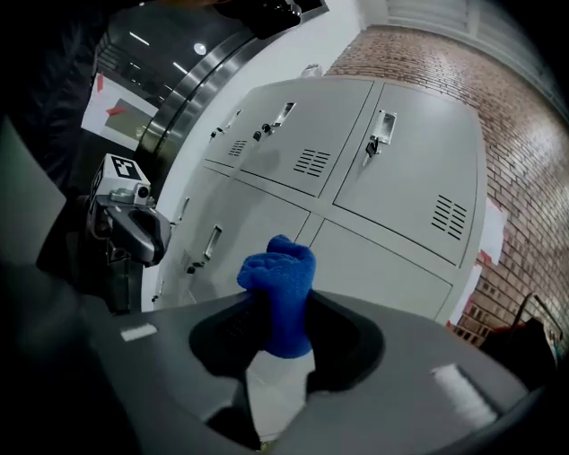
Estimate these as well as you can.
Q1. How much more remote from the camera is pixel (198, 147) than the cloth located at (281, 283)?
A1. 0.457m more distance.

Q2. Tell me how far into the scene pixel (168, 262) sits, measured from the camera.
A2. Pixel (168, 262) sits about 0.567m away.

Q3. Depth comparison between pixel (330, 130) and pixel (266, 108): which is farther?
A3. Pixel (266, 108) is more distant.

